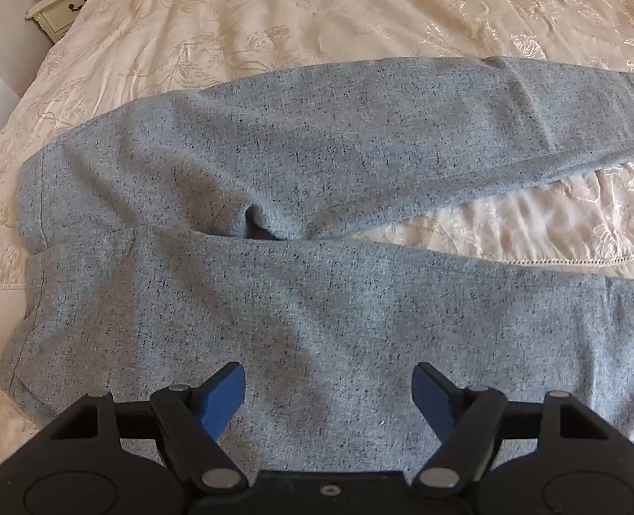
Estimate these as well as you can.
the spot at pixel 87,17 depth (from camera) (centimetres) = 58
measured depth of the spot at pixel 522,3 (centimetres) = 39
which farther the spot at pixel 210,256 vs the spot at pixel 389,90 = spot at pixel 389,90
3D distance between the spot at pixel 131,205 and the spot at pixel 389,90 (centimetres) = 27
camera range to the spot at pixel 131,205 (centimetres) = 31
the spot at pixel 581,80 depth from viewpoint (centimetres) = 33
